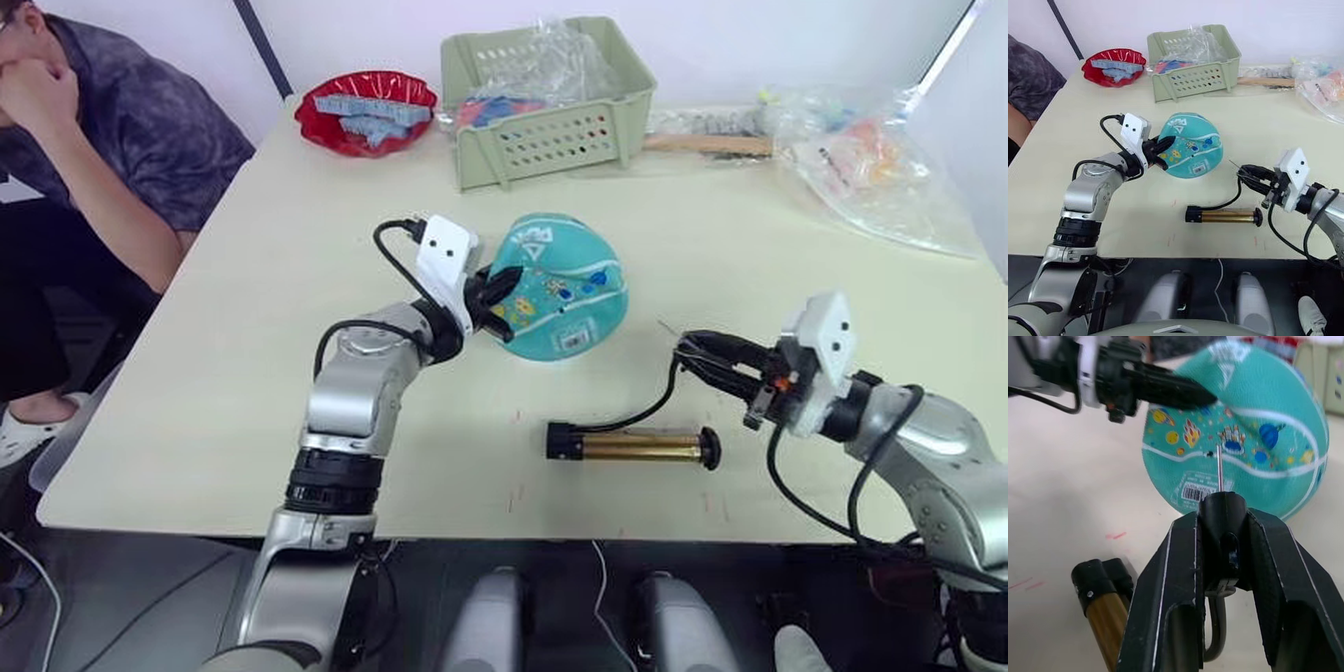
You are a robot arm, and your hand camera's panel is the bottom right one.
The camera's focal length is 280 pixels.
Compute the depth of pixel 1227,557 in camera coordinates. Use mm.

Somewhere near 77 millimeters.

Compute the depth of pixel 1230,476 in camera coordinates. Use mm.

Somewhere near 236 millimeters.

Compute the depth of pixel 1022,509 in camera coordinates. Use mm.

Somewhere near 347 millimeters.

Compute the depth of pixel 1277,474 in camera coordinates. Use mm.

Somewhere near 212 millimeters.

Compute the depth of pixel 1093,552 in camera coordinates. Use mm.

Somewhere near 288 millimeters.

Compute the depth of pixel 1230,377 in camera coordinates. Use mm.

Somewhere near 224 millimeters.

